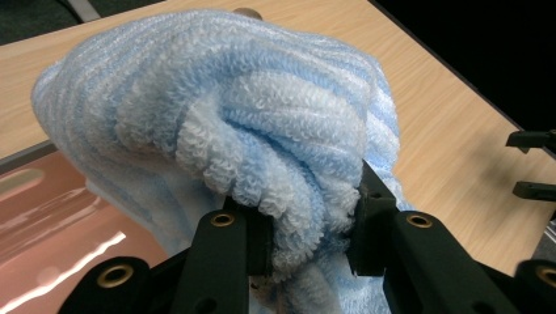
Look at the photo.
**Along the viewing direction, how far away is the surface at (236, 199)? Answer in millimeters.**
~73 mm

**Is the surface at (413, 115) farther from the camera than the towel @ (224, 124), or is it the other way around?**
the surface at (413, 115)

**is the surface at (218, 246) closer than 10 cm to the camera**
yes

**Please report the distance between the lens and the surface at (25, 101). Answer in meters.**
~0.312 m

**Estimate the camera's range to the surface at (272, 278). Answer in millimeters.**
~80 mm

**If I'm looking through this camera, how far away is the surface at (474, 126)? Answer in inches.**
~17.7 in

